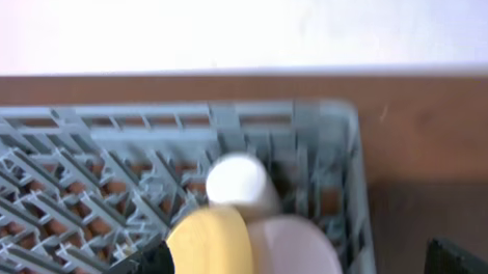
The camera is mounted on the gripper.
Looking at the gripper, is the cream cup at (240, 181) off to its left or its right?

Left.

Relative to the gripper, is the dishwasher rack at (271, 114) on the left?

Yes.

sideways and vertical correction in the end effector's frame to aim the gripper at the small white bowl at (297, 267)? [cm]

0.3 centimetres to the right / 14.9 centimetres down.

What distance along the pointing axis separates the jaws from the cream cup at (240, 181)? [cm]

Around 19.3 centimetres.

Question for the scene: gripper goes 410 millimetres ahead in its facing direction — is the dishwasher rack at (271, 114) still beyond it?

No.

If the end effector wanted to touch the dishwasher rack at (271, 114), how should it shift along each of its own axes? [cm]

2.6 centimetres to the left / 7.3 centimetres down / 28.5 centimetres forward.

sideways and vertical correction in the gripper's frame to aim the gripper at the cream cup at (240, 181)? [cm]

5.0 centimetres to the left / 10.2 centimetres down.

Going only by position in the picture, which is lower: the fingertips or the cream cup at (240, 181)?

The fingertips.

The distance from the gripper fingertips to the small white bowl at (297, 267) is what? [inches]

Around 7.9 inches.

